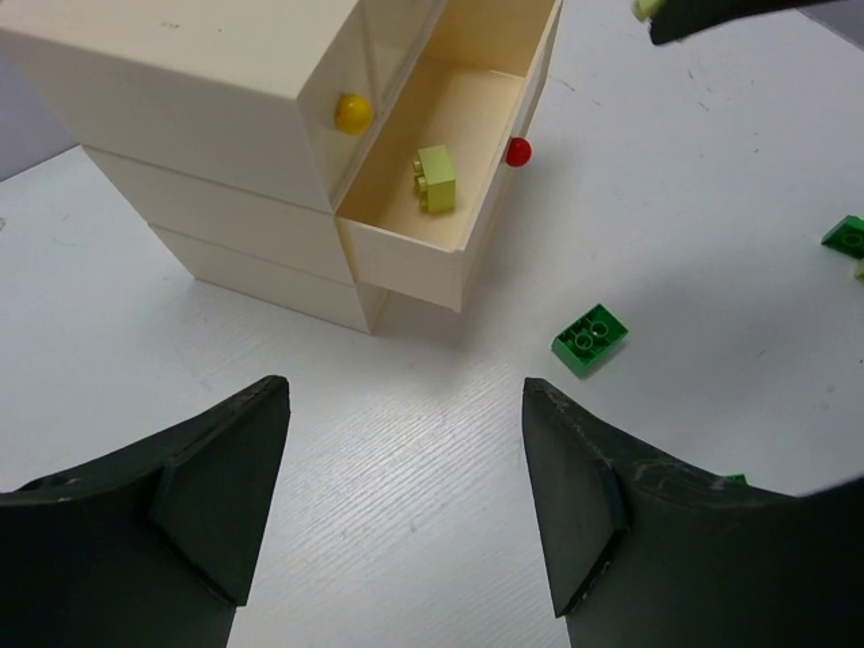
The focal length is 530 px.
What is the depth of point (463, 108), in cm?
41.7
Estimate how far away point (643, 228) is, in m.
0.47
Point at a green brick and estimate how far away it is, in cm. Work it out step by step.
Position in the image: (596, 334)
Endpoints: (562, 361), (615, 320)
Apparent size = √((615 − 562)² + (361 − 320)²) = 67 px
Actual size ≈ 5.2 cm
Distance = focal length × actual size ÷ apparent size = 530 × 5.2 ÷ 67 = 41.1 cm
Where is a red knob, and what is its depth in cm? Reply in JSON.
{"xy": [520, 149], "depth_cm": 35.0}
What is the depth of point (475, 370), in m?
0.42
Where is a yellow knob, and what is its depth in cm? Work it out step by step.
Position in the image: (353, 111)
Endpoints: (353, 95), (353, 134)
Apparent size = 134 − 95 = 39 px
Actual size ≈ 1.8 cm
Distance = focal length × actual size ÷ apparent size = 530 × 1.8 ÷ 39 = 24.5 cm
